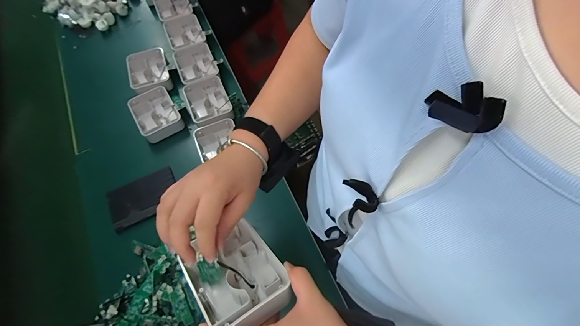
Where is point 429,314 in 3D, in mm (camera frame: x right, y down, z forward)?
(114, 124, 237)

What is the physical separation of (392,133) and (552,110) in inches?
3.44

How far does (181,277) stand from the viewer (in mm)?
525

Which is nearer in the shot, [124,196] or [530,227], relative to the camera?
[530,227]

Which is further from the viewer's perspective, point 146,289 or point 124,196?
point 124,196

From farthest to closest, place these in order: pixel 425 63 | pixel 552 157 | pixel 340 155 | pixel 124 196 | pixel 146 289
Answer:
pixel 124 196, pixel 146 289, pixel 340 155, pixel 425 63, pixel 552 157

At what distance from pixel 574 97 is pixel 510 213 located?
65mm

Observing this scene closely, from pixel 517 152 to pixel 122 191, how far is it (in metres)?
0.708

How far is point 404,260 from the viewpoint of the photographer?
0.226m

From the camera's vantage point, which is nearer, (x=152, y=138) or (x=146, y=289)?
(x=146, y=289)

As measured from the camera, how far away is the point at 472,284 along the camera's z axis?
0.605 feet

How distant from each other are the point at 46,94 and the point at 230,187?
1441mm

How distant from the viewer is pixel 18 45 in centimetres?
106.7

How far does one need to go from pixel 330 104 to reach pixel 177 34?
2.455 feet

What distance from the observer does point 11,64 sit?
43.30 inches

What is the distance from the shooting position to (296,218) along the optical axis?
725 mm

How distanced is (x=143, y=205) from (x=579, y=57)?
2.290 ft

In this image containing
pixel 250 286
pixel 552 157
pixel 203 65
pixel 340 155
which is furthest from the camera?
pixel 203 65

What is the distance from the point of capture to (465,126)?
171 millimetres

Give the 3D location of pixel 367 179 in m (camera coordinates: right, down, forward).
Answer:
(0.065, 0.014, 0.242)

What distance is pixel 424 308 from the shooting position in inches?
9.34

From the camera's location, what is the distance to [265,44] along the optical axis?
174.3cm

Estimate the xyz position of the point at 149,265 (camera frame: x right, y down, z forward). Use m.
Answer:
(-0.276, 0.201, 0.568)
